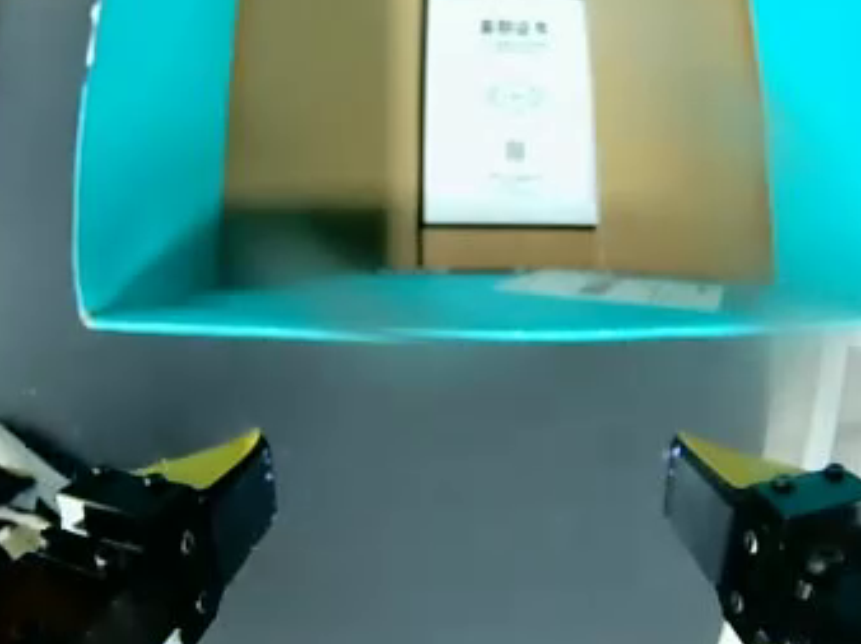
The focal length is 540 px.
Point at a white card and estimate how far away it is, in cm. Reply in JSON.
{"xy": [505, 110], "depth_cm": 34.6}
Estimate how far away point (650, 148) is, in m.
0.345
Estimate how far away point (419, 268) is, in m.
0.347
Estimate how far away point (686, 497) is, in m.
0.096
